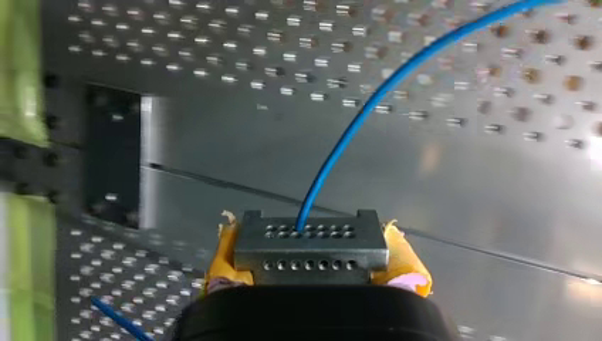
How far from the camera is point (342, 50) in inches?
9.75

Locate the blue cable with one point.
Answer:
(369, 107)

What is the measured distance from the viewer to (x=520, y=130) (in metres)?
0.230

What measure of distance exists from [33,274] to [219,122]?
0.738 ft

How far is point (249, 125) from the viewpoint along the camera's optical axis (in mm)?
276

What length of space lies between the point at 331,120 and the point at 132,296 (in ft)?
0.695

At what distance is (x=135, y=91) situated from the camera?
29.2 cm

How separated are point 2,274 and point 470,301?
0.383m

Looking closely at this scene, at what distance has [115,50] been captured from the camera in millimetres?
292

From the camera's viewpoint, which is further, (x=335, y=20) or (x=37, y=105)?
(x=37, y=105)

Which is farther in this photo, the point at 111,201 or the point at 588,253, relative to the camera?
the point at 111,201

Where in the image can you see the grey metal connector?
(313, 246)

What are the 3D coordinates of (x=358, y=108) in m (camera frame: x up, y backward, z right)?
(0.044, -0.253, 0.033)

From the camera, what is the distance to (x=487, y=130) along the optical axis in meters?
0.235

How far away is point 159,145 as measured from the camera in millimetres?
299

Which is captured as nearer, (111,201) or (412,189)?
(412,189)

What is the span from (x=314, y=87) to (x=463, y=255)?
0.438 ft

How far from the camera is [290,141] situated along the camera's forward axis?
27.0 centimetres

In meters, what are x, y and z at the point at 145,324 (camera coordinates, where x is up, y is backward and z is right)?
(-0.112, -0.339, -0.124)
